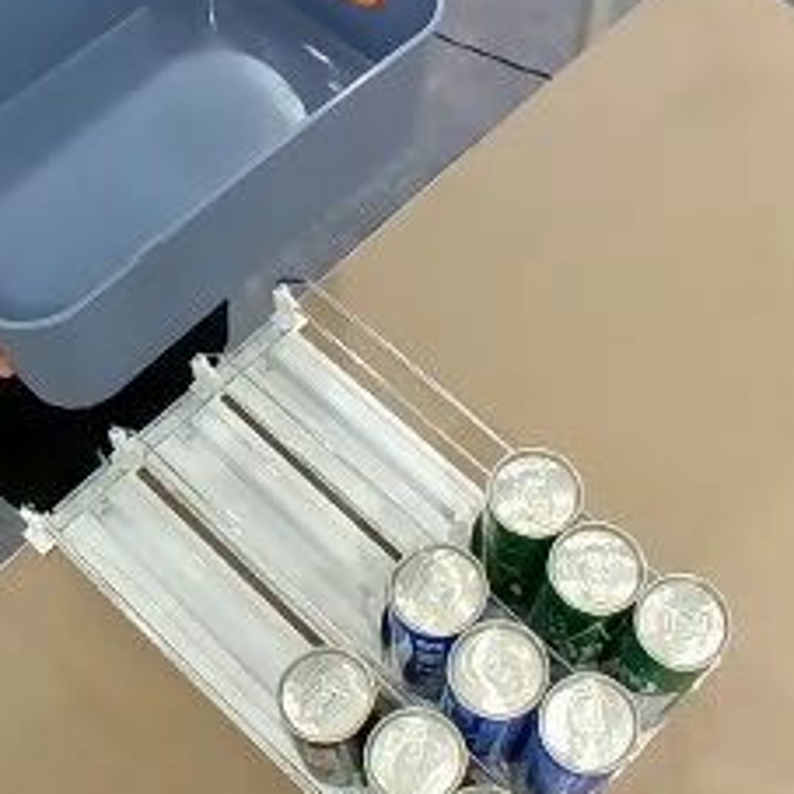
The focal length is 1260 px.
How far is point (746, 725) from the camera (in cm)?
73.6
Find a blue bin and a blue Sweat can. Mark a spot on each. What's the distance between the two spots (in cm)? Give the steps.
Blue bin: at (176, 82), depth ≈ 69.9 cm
Blue Sweat can: at (494, 683), depth ≈ 61.5 cm
Difference in the image plane ≈ 37.0 cm
Depth difference = 69.9 - 61.5 = 8.4 cm
Total distance = sqrt(difference in the image plane^2 + depth difference^2) = sqrt(37.0^2 + 8.4^2) = 37.9 cm
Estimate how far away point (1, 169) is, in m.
0.672
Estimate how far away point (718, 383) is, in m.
0.827
